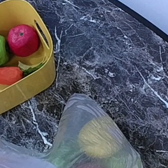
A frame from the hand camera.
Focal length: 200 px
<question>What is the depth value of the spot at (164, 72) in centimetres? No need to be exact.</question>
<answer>It's 45 centimeters away.</answer>
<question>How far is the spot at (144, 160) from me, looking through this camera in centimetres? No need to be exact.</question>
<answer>38 centimeters.</answer>
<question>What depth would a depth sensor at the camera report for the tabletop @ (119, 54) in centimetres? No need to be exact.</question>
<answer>I'd estimate 47 centimeters.</answer>
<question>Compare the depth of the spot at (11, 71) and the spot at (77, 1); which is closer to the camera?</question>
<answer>The spot at (11, 71) is closer.</answer>
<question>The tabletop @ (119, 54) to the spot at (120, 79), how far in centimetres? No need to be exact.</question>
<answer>It's about 6 centimeters.</answer>
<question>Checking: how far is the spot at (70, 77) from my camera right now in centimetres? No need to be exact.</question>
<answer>It's 45 centimeters away.</answer>
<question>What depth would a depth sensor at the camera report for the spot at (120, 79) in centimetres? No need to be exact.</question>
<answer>It's roughly 44 centimeters from the lens.</answer>
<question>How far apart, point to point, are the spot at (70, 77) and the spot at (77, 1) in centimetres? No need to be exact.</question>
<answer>It's about 24 centimeters.</answer>
